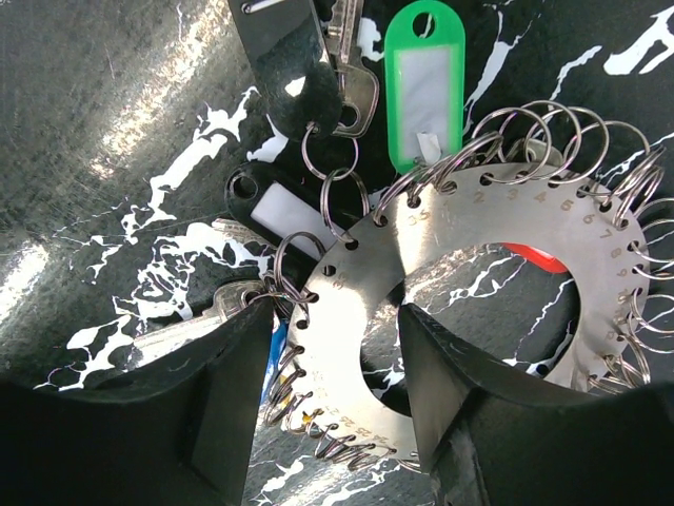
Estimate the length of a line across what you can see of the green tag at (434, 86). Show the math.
True size ~ 2.2 cm
Endpoints: (385, 86), (462, 86)
Size in the image = 462 - 385 = 77 px
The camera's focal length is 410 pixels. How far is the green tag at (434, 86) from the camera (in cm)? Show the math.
Distance = focal length * true size / size in the image = 410 * 2.2 / 77 = 11.7 cm
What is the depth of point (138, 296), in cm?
14.8
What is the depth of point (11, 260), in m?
0.14
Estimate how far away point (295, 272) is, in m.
0.14
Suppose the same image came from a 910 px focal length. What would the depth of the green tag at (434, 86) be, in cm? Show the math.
Distance = focal length * true size / size in the image = 910 * 2.2 / 77 = 26.0 cm
